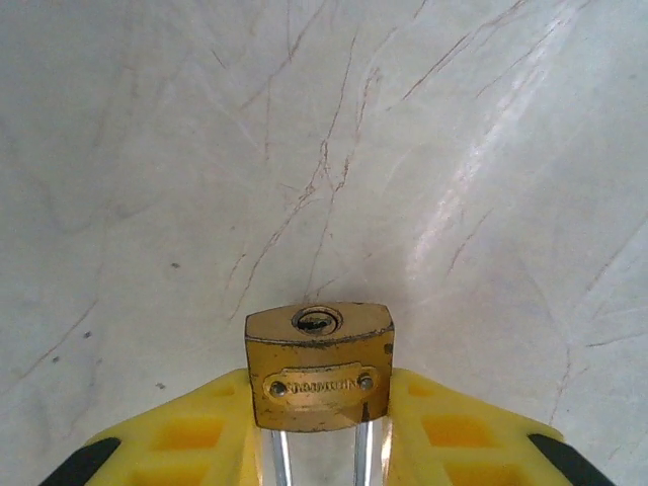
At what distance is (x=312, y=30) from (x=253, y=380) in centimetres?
7.1

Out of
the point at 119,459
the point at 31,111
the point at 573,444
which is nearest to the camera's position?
the point at 119,459

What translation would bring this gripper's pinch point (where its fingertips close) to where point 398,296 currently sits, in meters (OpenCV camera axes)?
(0.019, -0.022, 0.007)

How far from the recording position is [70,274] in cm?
9.1

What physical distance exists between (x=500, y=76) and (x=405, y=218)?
36mm

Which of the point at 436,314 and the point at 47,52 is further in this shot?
the point at 436,314

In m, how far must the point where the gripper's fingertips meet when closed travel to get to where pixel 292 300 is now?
0.023

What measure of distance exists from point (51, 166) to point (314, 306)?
0.063 metres

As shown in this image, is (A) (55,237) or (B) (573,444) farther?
(B) (573,444)

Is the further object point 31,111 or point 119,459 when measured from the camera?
point 31,111

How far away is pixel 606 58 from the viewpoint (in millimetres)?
84

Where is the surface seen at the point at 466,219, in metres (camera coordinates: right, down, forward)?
(0.035, -0.006, 0.094)

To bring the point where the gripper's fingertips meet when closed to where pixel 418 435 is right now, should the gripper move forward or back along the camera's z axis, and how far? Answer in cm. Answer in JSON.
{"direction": "back", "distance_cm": 3.0}

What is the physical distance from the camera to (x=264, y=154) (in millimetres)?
85

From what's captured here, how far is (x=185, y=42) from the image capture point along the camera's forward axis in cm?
7.7

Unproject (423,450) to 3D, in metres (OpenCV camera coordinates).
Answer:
(0.016, 0.031, 0.059)

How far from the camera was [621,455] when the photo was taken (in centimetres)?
12.7

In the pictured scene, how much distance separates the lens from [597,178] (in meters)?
0.093

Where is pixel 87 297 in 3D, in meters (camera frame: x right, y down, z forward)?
(-0.055, 0.013, 0.094)

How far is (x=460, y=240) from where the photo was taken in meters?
0.096

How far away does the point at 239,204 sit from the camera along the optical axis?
0.291 ft

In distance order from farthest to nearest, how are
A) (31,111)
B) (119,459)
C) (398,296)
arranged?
(398,296) → (31,111) → (119,459)

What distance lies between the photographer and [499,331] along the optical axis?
0.107 meters

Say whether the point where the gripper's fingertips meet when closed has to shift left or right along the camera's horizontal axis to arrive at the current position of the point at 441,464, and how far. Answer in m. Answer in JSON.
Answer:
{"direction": "right", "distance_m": 0.017}

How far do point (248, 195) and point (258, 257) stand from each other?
1.5 centimetres

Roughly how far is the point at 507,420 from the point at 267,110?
0.241ft
